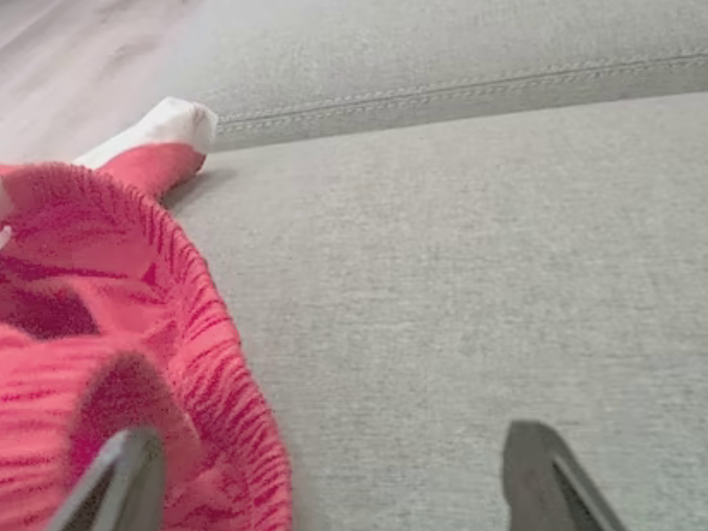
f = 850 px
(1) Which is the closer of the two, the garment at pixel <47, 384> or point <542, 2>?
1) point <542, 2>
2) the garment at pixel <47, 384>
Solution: 2) the garment at pixel <47, 384>
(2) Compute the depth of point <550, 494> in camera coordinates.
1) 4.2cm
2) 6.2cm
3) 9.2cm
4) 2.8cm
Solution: 3) 9.2cm
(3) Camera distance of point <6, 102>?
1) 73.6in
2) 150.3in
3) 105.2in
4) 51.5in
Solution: 1) 73.6in
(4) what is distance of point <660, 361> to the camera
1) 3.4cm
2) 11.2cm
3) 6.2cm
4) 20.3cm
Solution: 4) 20.3cm
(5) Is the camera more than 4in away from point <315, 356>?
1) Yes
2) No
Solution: 1) Yes
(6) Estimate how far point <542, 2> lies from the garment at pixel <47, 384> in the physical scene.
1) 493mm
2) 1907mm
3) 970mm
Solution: 1) 493mm
